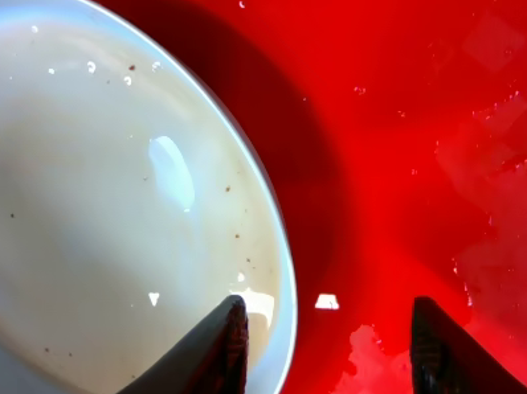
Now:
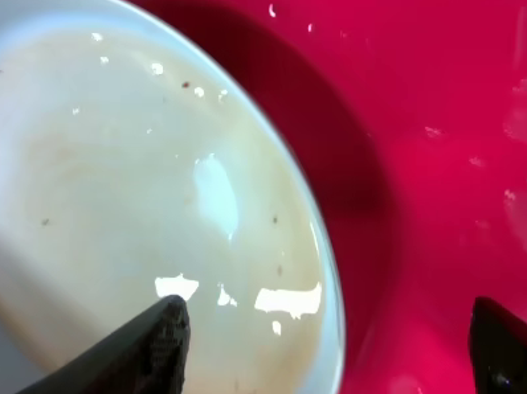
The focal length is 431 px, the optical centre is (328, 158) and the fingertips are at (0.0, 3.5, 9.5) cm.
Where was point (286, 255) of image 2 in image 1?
[241, 219]
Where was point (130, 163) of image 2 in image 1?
[89, 150]
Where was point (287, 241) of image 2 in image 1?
[241, 206]
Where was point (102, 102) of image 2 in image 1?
[54, 92]
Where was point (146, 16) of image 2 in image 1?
[84, 1]
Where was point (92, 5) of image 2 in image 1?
out of view
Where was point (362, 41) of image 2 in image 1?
[290, 13]
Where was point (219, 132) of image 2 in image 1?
[167, 110]
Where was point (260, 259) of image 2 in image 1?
[216, 226]
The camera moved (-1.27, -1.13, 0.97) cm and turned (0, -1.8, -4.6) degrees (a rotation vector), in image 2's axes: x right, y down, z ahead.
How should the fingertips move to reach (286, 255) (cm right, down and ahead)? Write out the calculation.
Match in image 1: (241, 219)
Lens distortion: small
Without the rotation = (241, 219) rotated by (0, 1.8, 4.6) degrees = (250, 212)
Disparity in y = 212 - 255 = -43 px
Pixels from centre = 212 - 158 = 54 px
Depth = (focal length * move down - pixels from centre * move ahead) / disparity = (431 * (-1.13) - 54 * 0.97) / (-43) = (-487.03 - 52.38) / (-43) = -539.41 / (-43) = 12.5 cm
Right of the camera = (x - centre x) * depth / focal length = (286 - 328) * 12.5 / 431 = -1.2 cm
Down from the camera = (y - centre y) * depth / focal length = (255 - 158) * 12.5 / 431 = 2.8 cm
From the fingertips = (right, down, depth) - fingertips = (-1.2, 2.8, 12.5) - (0.0, 3.5, 9.5) = (-1.2, -0.7, 3.0) cm
Between the fingers? no
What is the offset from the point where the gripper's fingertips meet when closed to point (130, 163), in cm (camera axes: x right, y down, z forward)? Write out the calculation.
Match in image 1: (89, 150)
Lens distortion: small
Without the rotation = (89, 150) rotated by (0, 1.8, 4.6) degrees = (108, 132)
Disparity in y = 132 - 163 = -31 px
Pixels from centre = 132 - 158 = -26 px
Depth = (focal length * move down - pixels from centre * move ahead) / disparity = (431 * (-1.13) - (-26) * 0.97) / (-31) = (-487.03 - (-25.22)) / (-31) = -461.81 / (-31) = 14.9 cm
Right of the camera = (x - centre x) * depth / focal length = (130 - 328) * 14.9 / 431 = -6.8 cm
Down from the camera = (y - centre y) * depth / focal length = (163 - 158) * 14.9 / 431 = 0.2 cm
From the fingertips = (right, down, depth) - fingertips = (-6.8, 0.2, 14.9) - (0.0, 3.5, 9.5) = (-6.8, -3.3, 5.4) cm
Between the fingers? no
